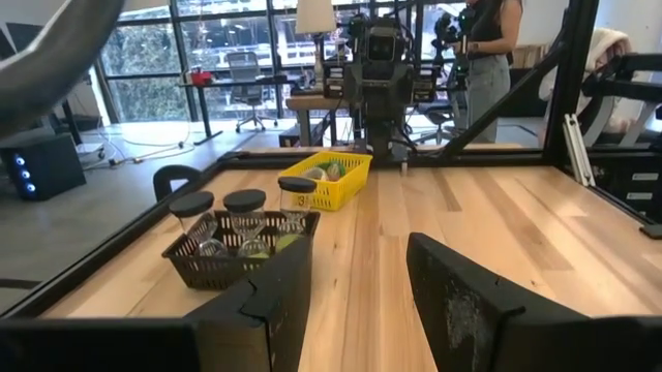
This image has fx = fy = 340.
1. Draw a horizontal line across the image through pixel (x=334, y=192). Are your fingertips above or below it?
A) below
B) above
A
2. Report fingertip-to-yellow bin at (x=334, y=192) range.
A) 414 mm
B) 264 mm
A
